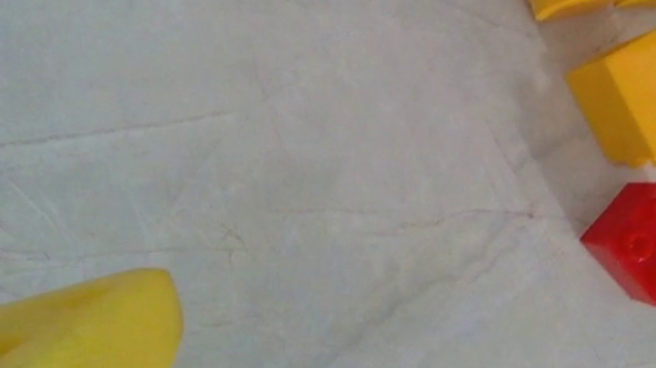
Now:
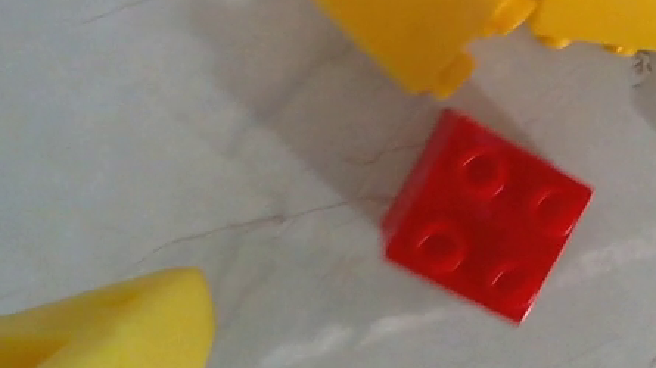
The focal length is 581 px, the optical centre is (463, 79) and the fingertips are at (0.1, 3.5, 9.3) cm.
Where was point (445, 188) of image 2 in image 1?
[646, 215]
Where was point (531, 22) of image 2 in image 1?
out of view
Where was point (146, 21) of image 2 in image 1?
[494, 85]
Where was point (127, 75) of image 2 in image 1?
[477, 110]
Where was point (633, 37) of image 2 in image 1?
out of view
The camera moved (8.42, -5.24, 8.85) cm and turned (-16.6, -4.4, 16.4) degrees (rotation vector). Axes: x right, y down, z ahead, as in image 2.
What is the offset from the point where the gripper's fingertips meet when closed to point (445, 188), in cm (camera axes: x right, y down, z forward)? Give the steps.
Match in image 1: (646, 215)
Lens distortion: small
Without the rotation = (646, 215) rotated by (16.6, 4.4, -16.4) degrees = (701, -17)
Parallax in x = 701 − 445 = 256 px
Pixels from centre = 701 − 463 = 238 px
Depth = (focal length × move right − pixels from centre × move ahead) / parallax = (581 × 8.42 − 238 × 8.85) / 256 = (4892.02 − 2106.3) / 256 = 2785.72 / 256 = 10.9 cm
Right of the camera = (x − centre x) × depth / focal length = (445 − 463) × 10.9 / 581 = -0.3 cm
Down from the camera = (y − centre y) × depth / focal length = (188 − 79) × 10.9 / 581 = 2.0 cm
From the fingertips = (right, down, depth) − fingertips = (-0.3, 2.0, 10.9) − (0.1, 3.5, 9.3) = (-0.4, -1.5, 1.6) cm
Would the fingertips close on that exact spot? no
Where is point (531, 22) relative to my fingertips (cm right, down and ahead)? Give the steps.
Match in image 1: out of view, so can't triangulate
Depth ≈ 11.7 cm
Right of the camera = (x − centre x) × depth / focal length = (531 − 463) × 11.7 / 581 = 1.4 cm
Down from the camera = (y − centre y) × depth / focal length = (22 − 79) × 11.7 / 581 = -1.1 cm
From the fingertips = (right, down, depth) − fingertips = (1.4, -1.1, 11.7) − (0.1, 3.5, 9.3) = (1.3, -4.6, 2.4) cm
Would the fingertips close on that exact spot? no
